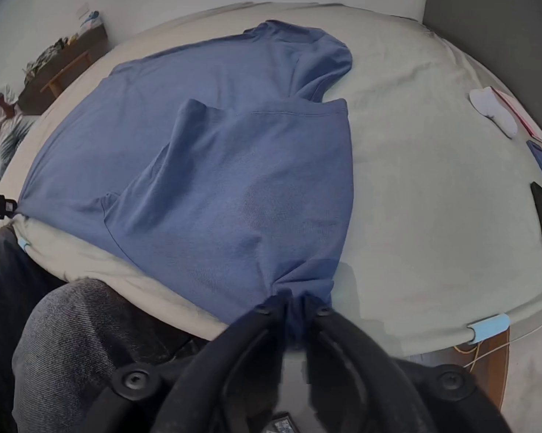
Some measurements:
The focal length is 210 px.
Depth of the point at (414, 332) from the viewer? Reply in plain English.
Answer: The distance from the camera to the point at (414, 332) is 12 cm.
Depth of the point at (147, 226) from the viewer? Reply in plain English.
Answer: The distance from the camera to the point at (147, 226) is 18 cm.
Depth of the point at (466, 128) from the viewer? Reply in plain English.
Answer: The distance from the camera to the point at (466, 128) is 19 cm.
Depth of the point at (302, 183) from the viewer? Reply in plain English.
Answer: The distance from the camera to the point at (302, 183) is 17 cm.
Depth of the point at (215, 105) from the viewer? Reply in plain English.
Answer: The distance from the camera to the point at (215, 105) is 24 cm.
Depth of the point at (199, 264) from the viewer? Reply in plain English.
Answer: The distance from the camera to the point at (199, 264) is 16 cm.
